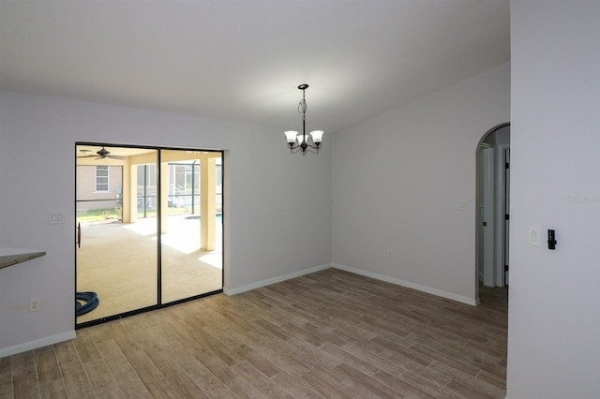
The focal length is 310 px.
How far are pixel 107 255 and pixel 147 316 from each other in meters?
0.94

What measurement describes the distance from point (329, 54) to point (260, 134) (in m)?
2.12

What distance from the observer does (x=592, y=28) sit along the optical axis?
1.78 metres

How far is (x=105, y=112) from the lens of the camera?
3.51 metres

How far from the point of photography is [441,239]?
454cm

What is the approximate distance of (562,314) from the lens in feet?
6.31

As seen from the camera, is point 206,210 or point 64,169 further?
point 206,210

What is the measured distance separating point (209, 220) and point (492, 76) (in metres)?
4.36

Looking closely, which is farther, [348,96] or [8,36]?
[348,96]

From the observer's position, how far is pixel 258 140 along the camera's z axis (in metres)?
4.90

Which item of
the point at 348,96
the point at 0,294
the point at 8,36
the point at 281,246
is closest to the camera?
the point at 8,36

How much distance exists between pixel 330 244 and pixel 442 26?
13.9ft

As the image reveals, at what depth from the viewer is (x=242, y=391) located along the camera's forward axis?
2467mm

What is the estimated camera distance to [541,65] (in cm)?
202

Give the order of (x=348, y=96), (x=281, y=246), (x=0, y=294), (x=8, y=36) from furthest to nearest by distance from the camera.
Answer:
(x=281, y=246)
(x=348, y=96)
(x=0, y=294)
(x=8, y=36)

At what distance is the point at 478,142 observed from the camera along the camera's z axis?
4.14 meters

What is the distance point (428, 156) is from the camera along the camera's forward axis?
4.64 meters

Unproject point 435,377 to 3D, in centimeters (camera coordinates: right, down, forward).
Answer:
(115, 152, 263)

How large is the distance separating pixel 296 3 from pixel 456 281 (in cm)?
404

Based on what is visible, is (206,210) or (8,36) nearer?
(8,36)

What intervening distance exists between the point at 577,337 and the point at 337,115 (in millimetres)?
3996

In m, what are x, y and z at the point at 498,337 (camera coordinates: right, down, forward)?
(2.12, 1.48, 3.32)

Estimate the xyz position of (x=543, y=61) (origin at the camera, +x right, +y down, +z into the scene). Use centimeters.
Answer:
(158, -90, 201)
